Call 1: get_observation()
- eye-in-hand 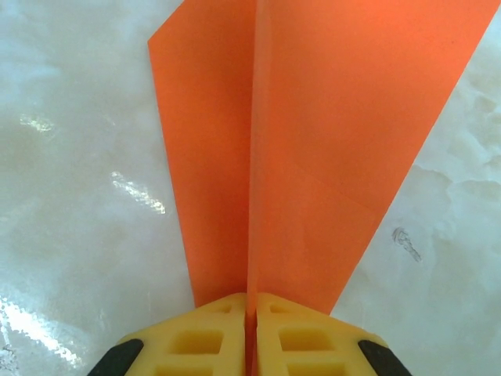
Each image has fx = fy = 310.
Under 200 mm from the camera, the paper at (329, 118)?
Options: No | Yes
Yes
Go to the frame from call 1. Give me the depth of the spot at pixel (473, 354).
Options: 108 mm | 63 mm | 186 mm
108 mm
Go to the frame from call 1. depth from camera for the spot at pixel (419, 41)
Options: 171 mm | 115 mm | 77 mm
115 mm
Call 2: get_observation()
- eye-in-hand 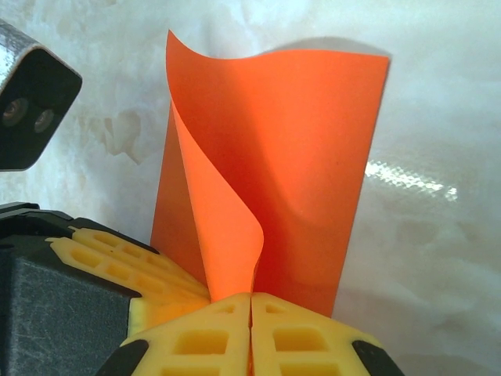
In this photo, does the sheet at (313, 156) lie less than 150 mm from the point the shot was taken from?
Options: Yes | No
Yes
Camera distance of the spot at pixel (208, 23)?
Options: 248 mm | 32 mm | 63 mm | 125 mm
125 mm
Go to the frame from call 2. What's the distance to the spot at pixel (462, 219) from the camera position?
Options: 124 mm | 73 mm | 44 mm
73 mm
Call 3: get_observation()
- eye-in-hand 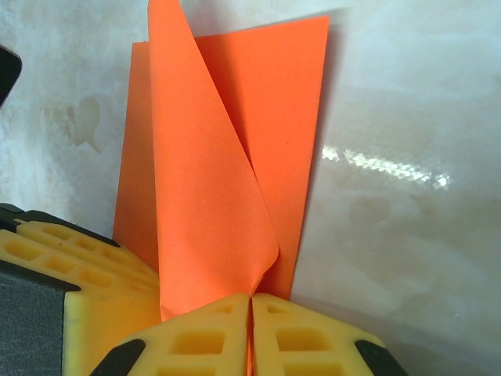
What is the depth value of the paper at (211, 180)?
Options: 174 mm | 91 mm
91 mm
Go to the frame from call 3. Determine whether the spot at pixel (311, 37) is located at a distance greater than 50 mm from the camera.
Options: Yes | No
Yes
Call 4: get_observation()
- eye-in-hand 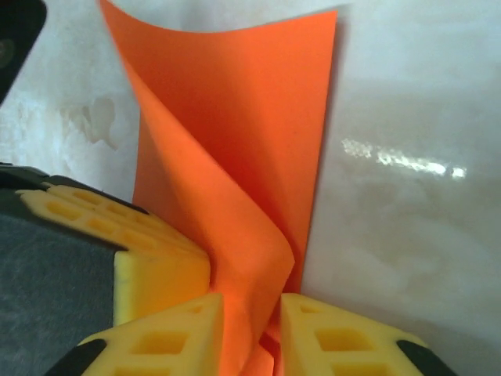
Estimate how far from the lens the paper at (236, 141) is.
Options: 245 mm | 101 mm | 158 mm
101 mm
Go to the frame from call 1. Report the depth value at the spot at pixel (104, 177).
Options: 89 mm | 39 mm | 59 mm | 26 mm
89 mm
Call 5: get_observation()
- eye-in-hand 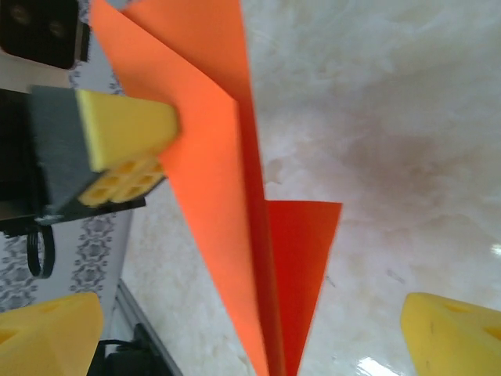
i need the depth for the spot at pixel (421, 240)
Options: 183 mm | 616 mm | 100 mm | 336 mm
183 mm
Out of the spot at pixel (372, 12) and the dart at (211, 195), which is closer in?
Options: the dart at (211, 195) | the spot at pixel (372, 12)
the dart at (211, 195)
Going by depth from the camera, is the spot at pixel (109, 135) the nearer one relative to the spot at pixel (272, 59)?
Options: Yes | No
Yes
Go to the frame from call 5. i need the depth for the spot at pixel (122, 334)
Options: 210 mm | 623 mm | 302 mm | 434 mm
623 mm
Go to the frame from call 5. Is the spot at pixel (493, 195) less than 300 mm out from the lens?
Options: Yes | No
Yes
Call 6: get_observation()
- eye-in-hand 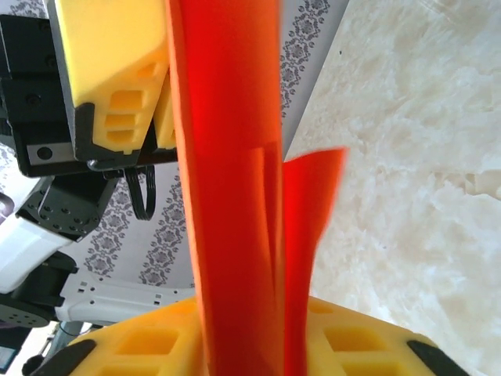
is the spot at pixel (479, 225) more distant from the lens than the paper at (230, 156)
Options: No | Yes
Yes
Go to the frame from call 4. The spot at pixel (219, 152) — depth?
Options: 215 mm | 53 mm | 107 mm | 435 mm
107 mm
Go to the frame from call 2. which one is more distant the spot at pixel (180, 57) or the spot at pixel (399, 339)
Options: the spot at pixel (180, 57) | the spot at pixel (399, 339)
the spot at pixel (180, 57)
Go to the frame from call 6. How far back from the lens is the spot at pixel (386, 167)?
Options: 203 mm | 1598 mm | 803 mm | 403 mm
403 mm
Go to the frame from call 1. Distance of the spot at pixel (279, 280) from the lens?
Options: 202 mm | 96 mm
96 mm
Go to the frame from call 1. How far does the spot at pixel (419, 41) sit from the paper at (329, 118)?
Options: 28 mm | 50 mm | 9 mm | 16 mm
50 mm
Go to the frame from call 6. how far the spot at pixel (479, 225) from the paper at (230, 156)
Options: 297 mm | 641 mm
297 mm
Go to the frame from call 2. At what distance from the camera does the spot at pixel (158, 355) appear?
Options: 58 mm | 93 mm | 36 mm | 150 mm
58 mm
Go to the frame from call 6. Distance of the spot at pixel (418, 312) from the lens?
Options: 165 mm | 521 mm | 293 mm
293 mm
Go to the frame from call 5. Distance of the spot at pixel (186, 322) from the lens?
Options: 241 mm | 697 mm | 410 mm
410 mm
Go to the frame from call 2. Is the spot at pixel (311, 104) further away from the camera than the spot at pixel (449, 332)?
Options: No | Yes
Yes
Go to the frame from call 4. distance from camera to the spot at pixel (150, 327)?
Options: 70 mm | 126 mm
70 mm
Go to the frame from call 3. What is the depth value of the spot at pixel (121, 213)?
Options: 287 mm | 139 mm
139 mm
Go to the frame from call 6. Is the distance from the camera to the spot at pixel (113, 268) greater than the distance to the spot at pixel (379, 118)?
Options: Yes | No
Yes
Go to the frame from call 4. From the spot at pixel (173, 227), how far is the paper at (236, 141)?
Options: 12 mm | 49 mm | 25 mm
49 mm
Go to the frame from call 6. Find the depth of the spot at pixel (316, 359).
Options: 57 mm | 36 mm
57 mm
